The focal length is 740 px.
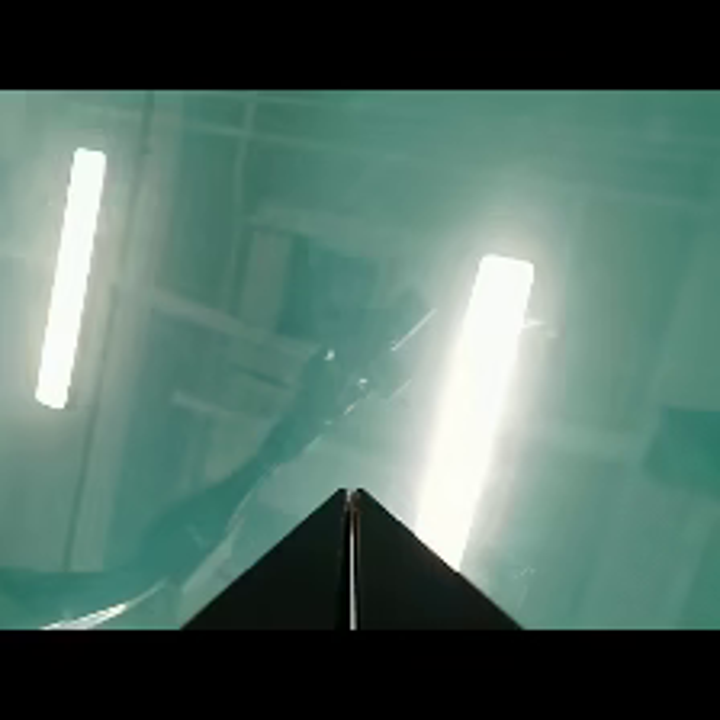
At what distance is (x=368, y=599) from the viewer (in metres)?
0.131

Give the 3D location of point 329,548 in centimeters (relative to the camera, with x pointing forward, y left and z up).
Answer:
(13.3, -0.3, -2.7)

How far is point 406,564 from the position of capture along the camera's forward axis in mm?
128

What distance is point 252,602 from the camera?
0.111 metres

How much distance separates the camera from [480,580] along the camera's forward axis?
365mm

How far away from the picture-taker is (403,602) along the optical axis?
0.380 feet

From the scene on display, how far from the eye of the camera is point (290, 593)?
0.115 meters

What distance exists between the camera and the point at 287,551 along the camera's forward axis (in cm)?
13.2

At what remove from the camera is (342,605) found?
11.4 centimetres

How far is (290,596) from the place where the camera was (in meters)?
0.113
